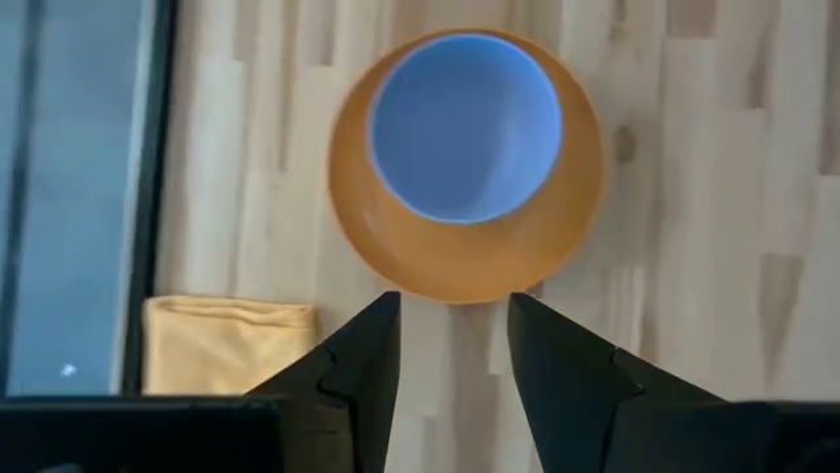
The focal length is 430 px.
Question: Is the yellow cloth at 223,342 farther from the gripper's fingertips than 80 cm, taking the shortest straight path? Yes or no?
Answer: no

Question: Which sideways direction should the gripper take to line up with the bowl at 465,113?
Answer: right

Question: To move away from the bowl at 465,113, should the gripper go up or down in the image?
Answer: down

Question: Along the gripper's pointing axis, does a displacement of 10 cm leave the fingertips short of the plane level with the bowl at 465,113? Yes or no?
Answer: yes

